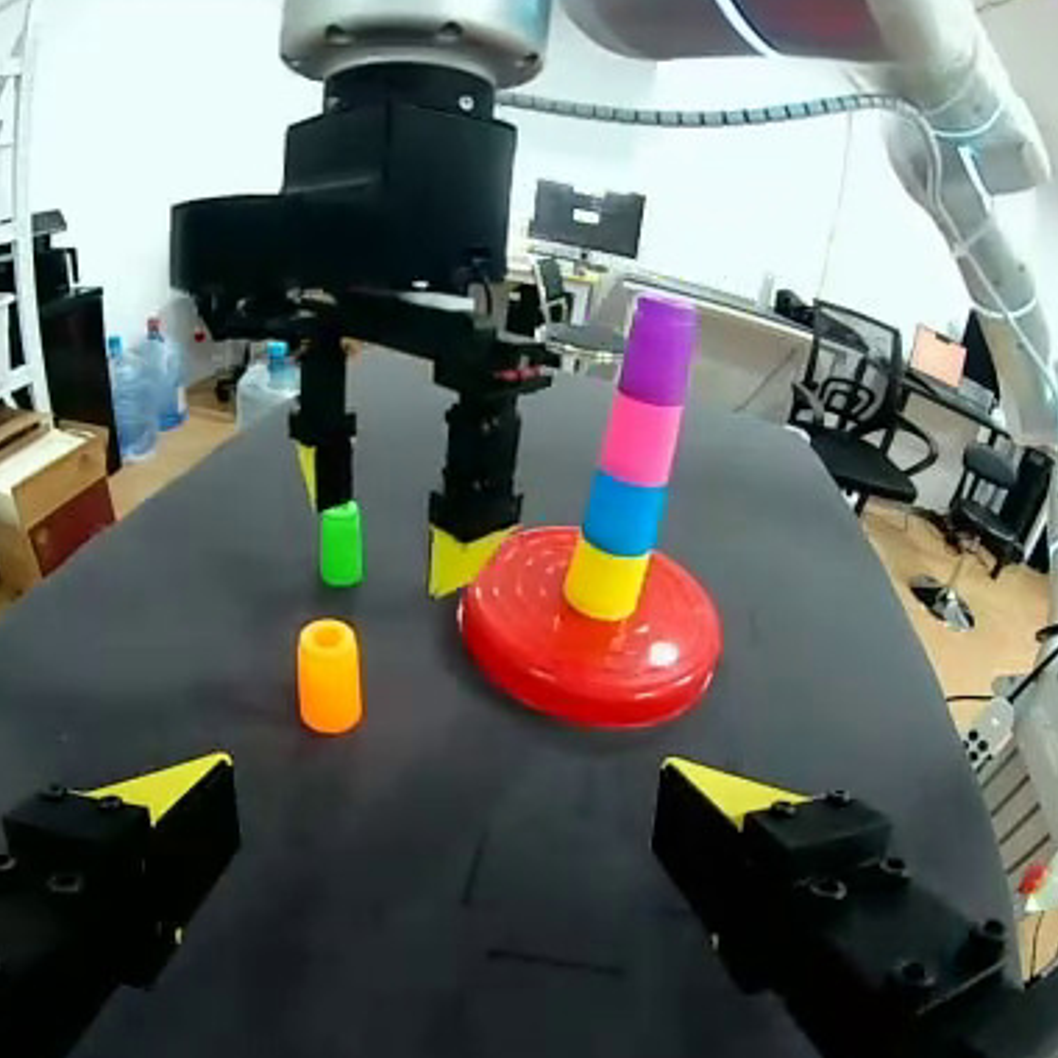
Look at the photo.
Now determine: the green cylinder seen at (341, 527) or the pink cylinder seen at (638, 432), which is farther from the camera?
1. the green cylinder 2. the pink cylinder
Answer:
1. the green cylinder
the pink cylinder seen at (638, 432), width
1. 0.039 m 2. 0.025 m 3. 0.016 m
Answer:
1. 0.039 m
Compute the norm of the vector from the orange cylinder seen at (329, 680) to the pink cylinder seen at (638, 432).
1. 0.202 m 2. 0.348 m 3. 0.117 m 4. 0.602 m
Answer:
1. 0.202 m
